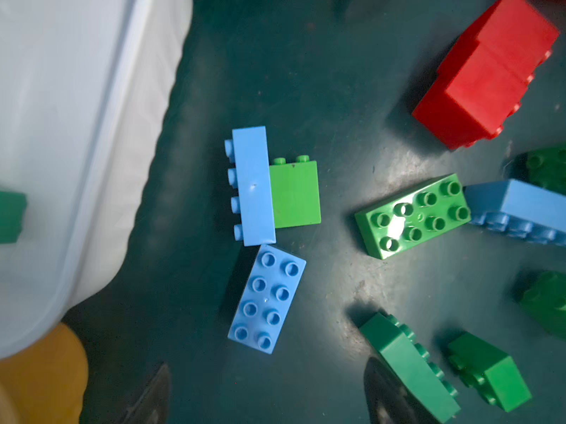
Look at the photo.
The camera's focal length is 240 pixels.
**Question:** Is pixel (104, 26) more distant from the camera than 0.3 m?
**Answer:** No

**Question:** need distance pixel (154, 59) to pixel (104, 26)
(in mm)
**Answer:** 95 mm

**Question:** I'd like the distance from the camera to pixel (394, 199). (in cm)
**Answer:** 16.9 cm

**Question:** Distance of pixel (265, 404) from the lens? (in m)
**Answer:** 0.172 m

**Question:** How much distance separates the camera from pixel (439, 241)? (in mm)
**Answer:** 187 mm

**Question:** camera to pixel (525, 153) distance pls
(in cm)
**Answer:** 19.4 cm

